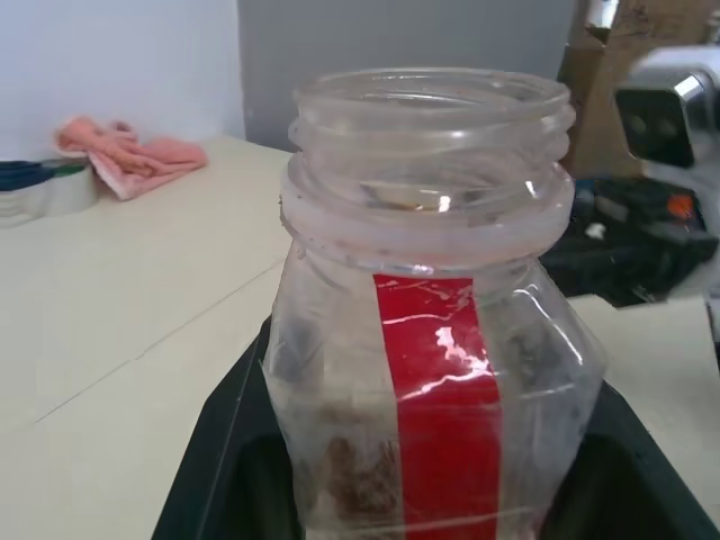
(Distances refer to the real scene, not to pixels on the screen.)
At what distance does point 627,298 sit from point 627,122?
78 millimetres

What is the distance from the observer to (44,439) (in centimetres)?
26.3

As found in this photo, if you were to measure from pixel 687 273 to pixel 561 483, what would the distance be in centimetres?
17.5

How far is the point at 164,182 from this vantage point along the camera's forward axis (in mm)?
620

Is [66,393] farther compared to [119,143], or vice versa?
[119,143]

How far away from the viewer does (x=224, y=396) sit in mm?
67

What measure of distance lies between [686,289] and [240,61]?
32.88 inches

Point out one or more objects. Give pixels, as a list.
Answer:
- red label strip (440, 395)

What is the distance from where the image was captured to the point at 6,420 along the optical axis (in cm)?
27.3

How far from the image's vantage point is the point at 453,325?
6.2 centimetres

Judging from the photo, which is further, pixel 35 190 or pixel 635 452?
pixel 35 190

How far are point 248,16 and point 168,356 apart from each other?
69.3 centimetres

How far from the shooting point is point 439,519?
6.1 centimetres

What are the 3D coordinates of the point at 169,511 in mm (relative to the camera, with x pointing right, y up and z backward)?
(-24, -29, -53)

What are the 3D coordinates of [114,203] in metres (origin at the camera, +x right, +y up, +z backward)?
(-0.318, 0.088, -0.561)

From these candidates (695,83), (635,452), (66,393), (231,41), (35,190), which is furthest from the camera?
(231,41)

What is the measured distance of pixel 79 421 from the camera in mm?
275

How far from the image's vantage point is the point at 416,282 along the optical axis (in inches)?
2.51
